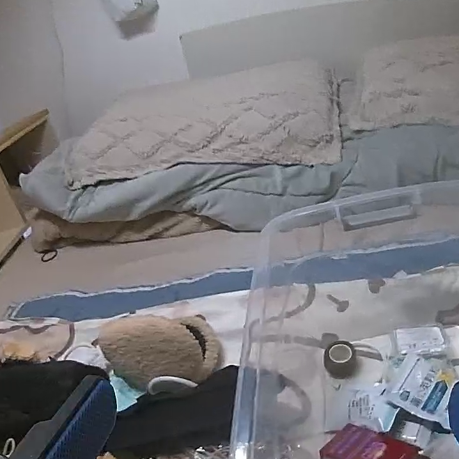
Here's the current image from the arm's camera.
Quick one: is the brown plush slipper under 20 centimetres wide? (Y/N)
Y.
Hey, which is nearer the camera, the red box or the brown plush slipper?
The red box.
